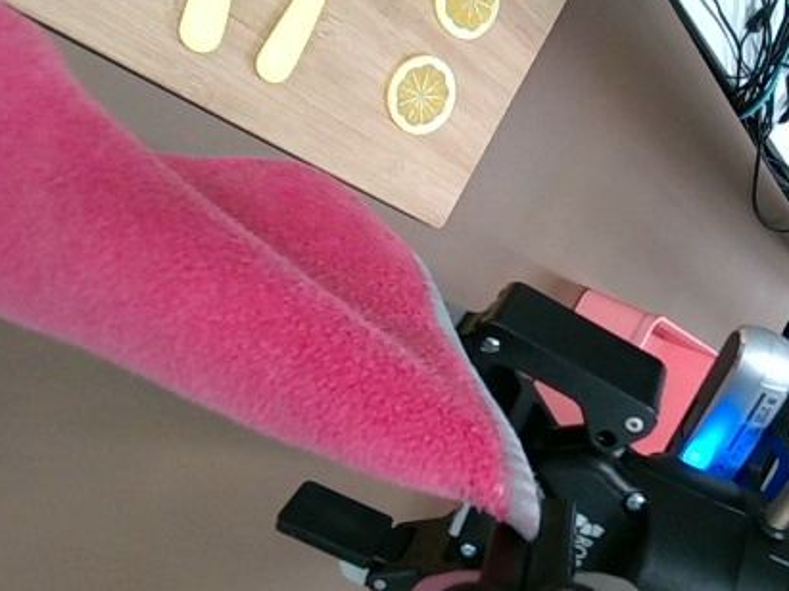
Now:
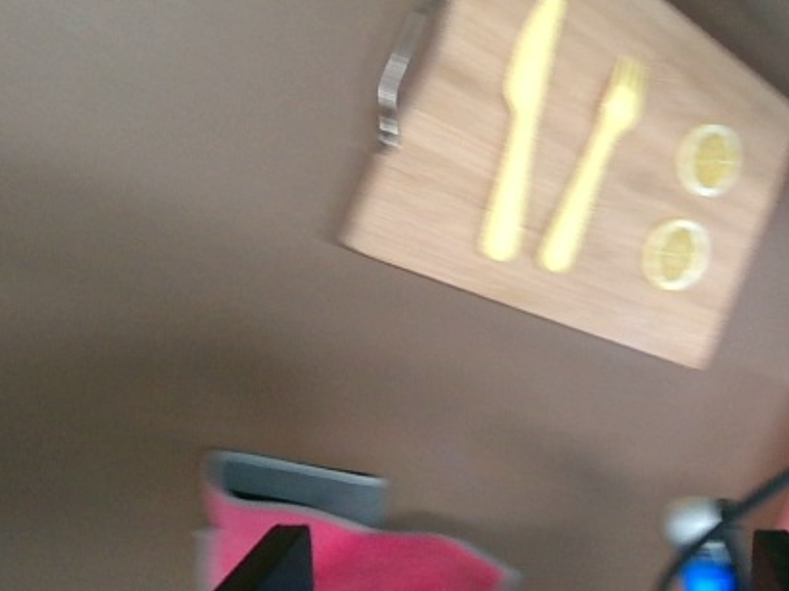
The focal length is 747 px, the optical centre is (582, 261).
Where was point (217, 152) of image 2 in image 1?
out of view
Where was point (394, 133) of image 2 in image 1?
out of view
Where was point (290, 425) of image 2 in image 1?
out of view
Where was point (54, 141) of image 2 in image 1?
out of view
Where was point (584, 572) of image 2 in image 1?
hidden
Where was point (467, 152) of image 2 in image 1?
out of view
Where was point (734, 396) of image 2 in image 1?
[477, 265]
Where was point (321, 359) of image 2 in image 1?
out of view
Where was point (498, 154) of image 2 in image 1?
out of view
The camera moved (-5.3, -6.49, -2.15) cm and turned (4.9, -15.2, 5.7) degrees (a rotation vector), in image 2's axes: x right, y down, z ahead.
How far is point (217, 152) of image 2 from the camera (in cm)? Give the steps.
Same point in image 1: out of view, so can't triangulate
Depth by eye ≈ 39.1 cm
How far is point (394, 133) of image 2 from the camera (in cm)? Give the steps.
Same point in image 1: out of view, so can't triangulate
Depth by eye ≈ 44.2 cm
